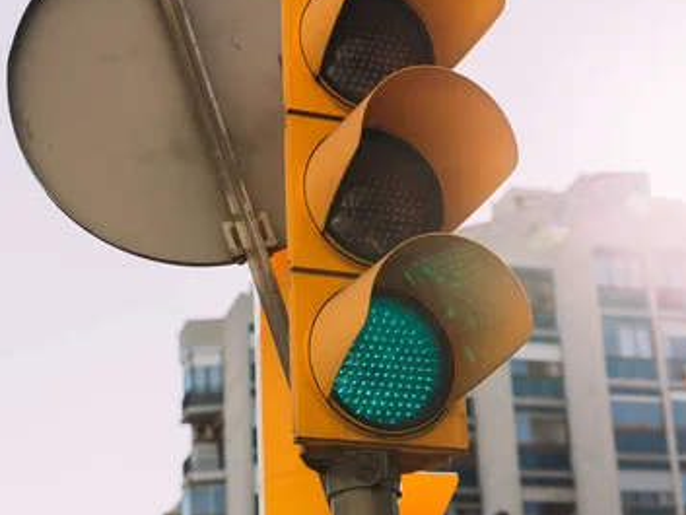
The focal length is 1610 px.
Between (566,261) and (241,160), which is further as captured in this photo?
(566,261)

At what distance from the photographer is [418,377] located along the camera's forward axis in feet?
9.36

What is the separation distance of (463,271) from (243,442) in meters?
56.1

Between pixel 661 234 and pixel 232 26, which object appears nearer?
pixel 232 26

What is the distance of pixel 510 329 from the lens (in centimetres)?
289

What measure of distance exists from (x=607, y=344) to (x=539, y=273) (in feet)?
12.0

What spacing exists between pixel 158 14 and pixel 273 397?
0.88 meters

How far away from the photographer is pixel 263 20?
11.5 feet

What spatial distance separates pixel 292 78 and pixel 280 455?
2.33 feet

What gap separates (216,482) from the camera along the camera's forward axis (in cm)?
6150

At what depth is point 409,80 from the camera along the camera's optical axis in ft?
9.45

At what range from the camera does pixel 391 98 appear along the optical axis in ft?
9.48

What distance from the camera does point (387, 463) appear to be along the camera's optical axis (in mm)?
2755

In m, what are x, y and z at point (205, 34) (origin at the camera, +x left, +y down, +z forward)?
(0.29, -0.47, 3.44)

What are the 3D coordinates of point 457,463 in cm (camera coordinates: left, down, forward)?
(-365, 657, 5110)

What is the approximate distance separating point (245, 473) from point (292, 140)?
56137mm

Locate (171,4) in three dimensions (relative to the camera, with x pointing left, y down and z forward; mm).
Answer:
(357, -529, 3413)

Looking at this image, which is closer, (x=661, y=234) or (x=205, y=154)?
(x=205, y=154)

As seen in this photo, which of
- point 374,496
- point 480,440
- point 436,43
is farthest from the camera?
point 480,440

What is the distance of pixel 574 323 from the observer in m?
56.5

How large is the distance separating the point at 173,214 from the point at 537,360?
174 ft

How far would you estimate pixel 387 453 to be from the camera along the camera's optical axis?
9.03 feet

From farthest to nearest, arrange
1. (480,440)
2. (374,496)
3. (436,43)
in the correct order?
(480,440) → (436,43) → (374,496)
